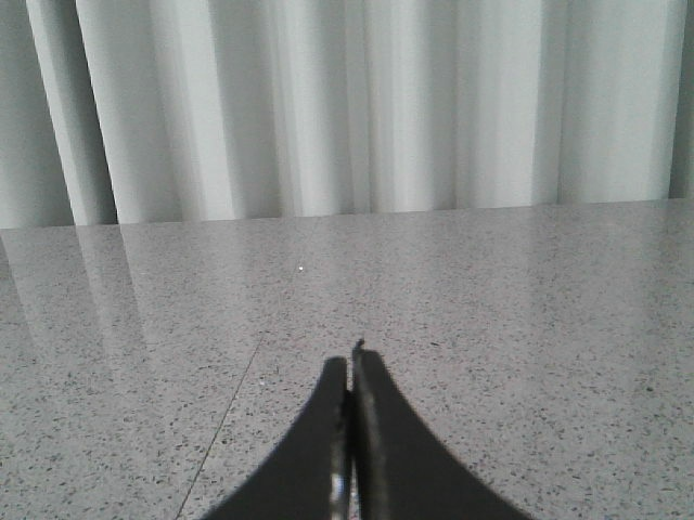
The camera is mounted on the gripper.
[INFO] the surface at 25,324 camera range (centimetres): 43.9
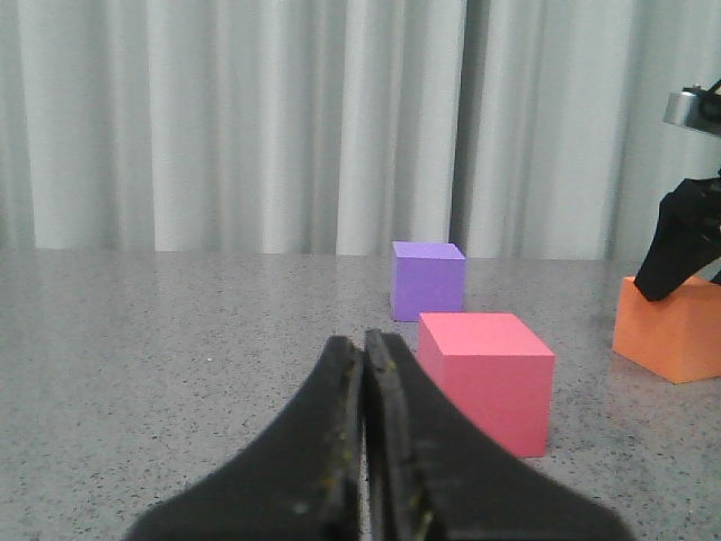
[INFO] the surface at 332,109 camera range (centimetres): 70.3
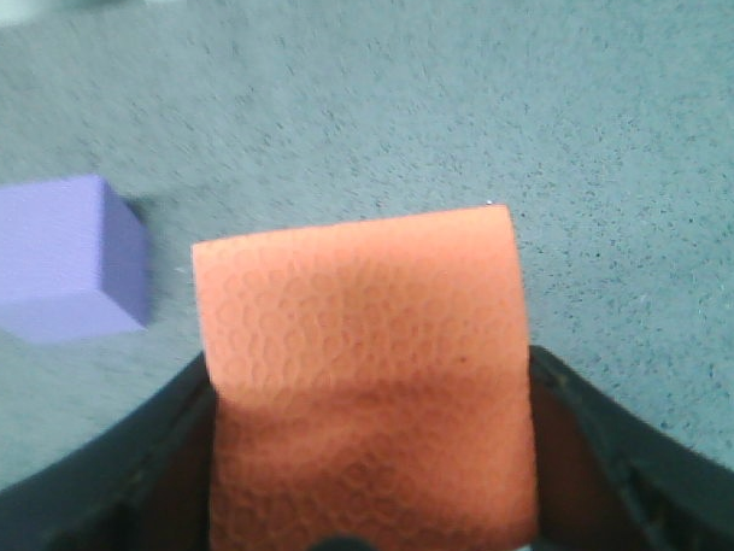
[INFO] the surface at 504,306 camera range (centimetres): 10.4
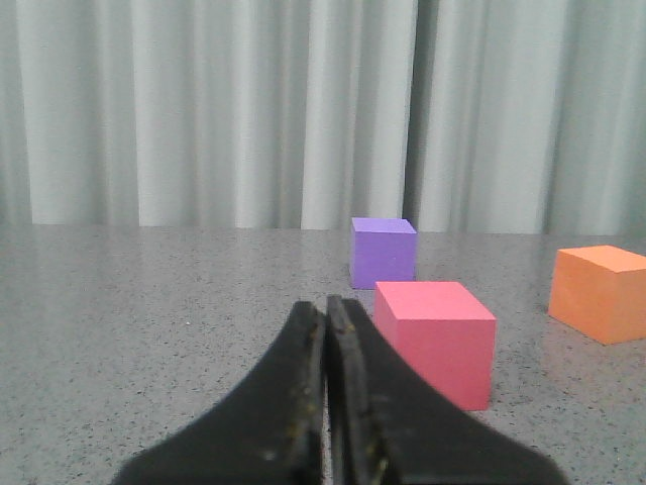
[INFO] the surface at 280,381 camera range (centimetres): 8.0
